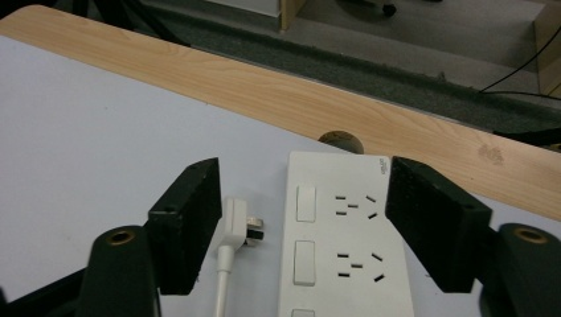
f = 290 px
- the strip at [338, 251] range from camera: 198 millimetres
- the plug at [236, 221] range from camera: 200 millimetres
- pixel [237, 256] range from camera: 221 millimetres
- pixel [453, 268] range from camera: 71 millimetres
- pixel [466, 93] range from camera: 1206 millimetres
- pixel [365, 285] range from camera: 186 millimetres
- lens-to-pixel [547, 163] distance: 292 millimetres
